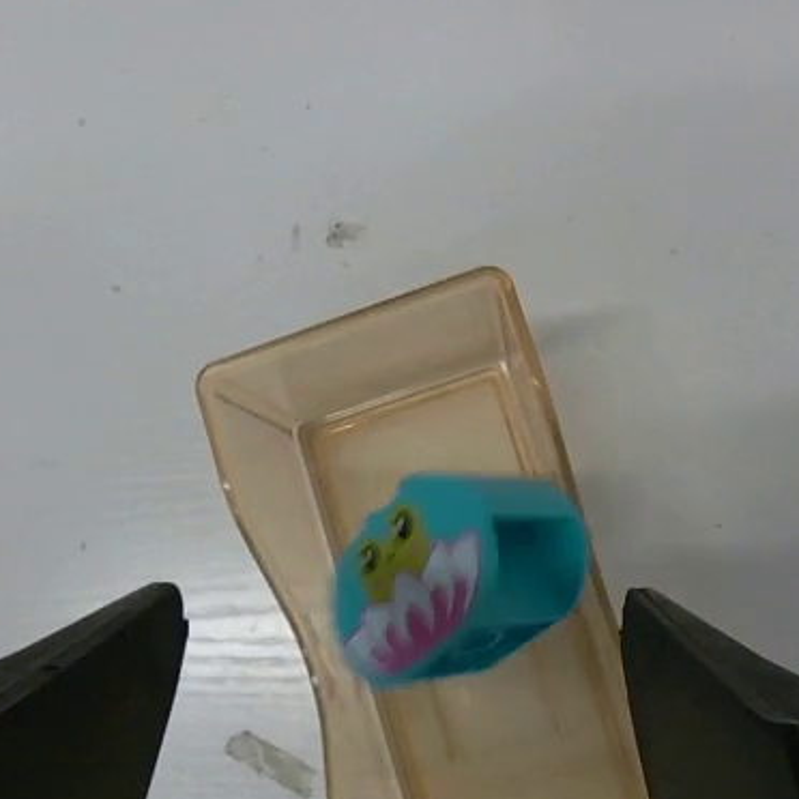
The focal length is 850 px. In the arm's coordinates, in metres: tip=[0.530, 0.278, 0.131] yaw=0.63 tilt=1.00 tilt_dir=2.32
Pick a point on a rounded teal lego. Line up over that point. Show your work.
Rounded teal lego: at (471, 563)
Where the gripper would land: (436, 605)
Error right in the image ≈ 0.009 m
Error up in the image ≈ 0.009 m
Image right, in the arm's axes = (cos(yaw), sin(yaw)) = (cos(0.63), sin(0.63)) = (0.808, 0.589)
Image up, in the arm's axes = (-sin(yaw), cos(yaw)) = (-0.589, 0.808)
Move = error right · image right + error up · image up = 0.009 · (0.808, 0.589) + 0.009 · (-0.589, 0.808) = (0.002, 0.013) m
New position = tip + move = (0.530, 0.278) + (0.002, 0.013) = (0.532, 0.291) m
Length of the move = √(0.002² + 0.013²) = 0.013 m
Lined up already (within 0.02 m)? 0.013 < 0.02, so yes
